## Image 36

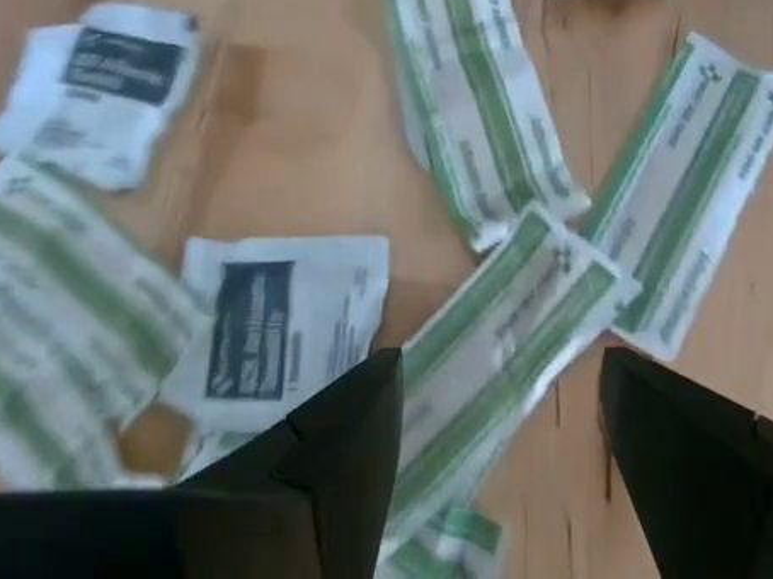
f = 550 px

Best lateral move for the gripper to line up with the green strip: right.
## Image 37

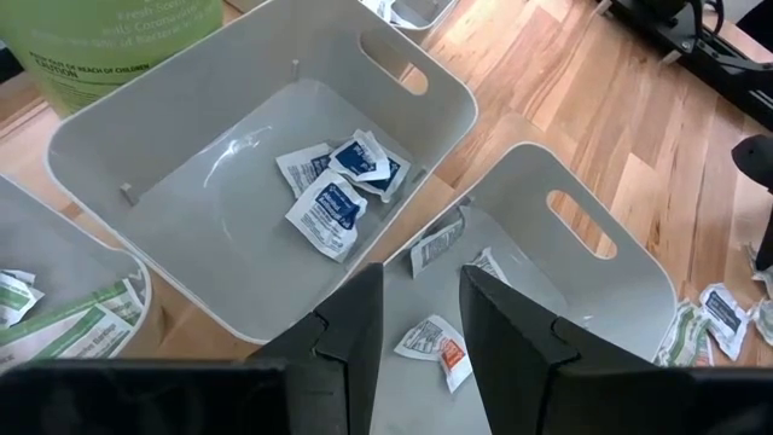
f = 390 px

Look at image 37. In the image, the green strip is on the left.
